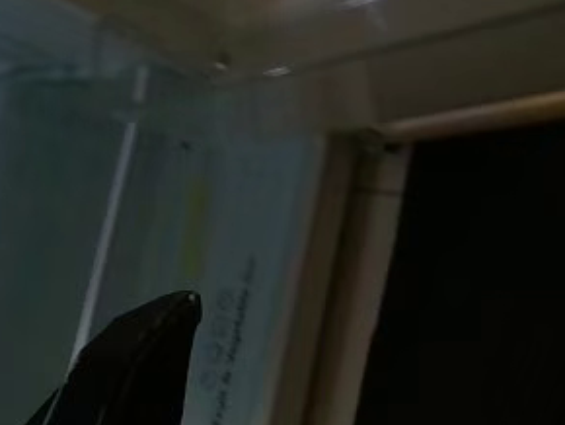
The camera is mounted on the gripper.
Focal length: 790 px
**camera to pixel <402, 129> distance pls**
Roughly 31.3 in.

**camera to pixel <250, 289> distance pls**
Roughly 30.2 in.

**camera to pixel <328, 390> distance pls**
Roughly 31.1 in.

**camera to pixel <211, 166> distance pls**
Roughly 28.4 in.

